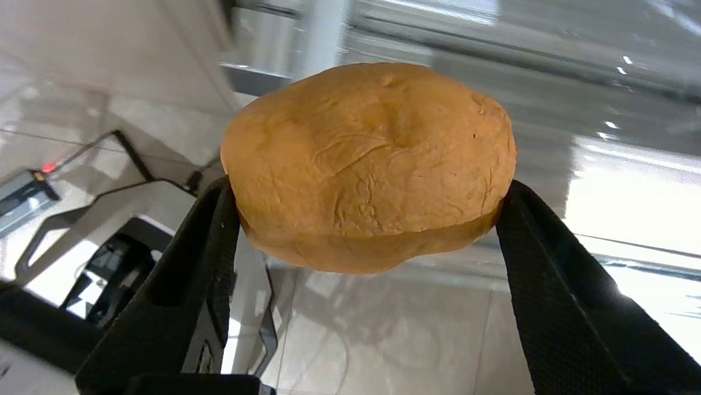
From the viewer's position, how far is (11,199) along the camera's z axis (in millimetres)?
1041

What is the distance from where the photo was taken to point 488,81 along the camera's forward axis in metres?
0.415

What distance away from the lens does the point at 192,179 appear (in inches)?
43.84

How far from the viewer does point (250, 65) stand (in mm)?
365

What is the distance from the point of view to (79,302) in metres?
0.883

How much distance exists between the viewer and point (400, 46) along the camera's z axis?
0.406 meters

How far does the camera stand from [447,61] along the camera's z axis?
41.2 cm

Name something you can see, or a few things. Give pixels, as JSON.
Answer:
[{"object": "potato", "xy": [370, 162]}]

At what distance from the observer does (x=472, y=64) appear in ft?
1.353
